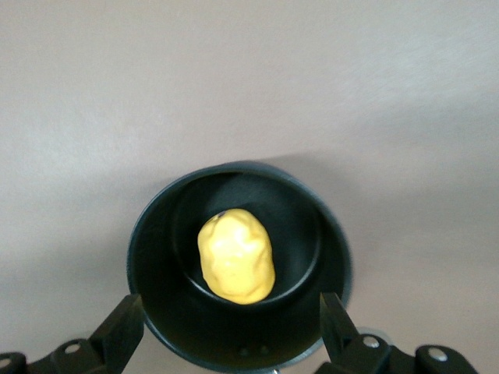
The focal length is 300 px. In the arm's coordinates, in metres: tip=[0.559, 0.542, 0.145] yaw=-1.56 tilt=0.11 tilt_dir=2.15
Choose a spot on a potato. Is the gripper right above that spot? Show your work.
Potato: pixel (236, 255)
Going straight down, the gripper lands at: (247, 241)
Gap right in the picture: about -0.009 m
Gap up in the picture: about -0.011 m
Picture right, in the arm's axes = (cos(yaw), sin(yaw)) = (cos(-1.56), sin(-1.56)) = (0.011, -1.000)
Picture up, in the arm's axes = (-sin(yaw), cos(yaw)) = (1.000, 0.011)
Move = gap right * picture right + gap up * picture up = -0.009 * (0.011, -1.000) + (-0.011) * (1.000, 0.011) = (-0.011, 0.009) m
New position = tip + move = (0.559, 0.542) + (-0.011, 0.009) = (0.548, 0.551) m
Length of the move = sqrt((-0.011)^2 + 0.009^2) = 0.014 m
Lined up (within 0.02 m)? 0.014 < 0.02, so yes
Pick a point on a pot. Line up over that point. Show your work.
Pot: pixel (155, 257)
Going straight down, the gripper lands at: (247, 241)
Gap right in the picture: about -0.085 m
Gap up in the picture: about -0.021 m
Picture right, in the arm's axes = (cos(yaw), sin(yaw)) = (cos(-1.56), sin(-1.56)) = (0.011, -1.000)
Picture up, in the arm's axes = (-sin(yaw), cos(yaw)) = (1.000, 0.011)
Move = gap right * picture right + gap up * picture up = -0.085 * (0.011, -1.000) + (-0.021) * (1.000, 0.011) = (-0.022, 0.085) m
New position = tip + move = (0.559, 0.542) + (-0.022, 0.085) = (0.537, 0.627) m
Length of the move = sqrt((-0.022)^2 + 0.085^2) = 0.088 m
Lined up to begin with (within 0.02 m)? 0.088 >= 0.02, so no
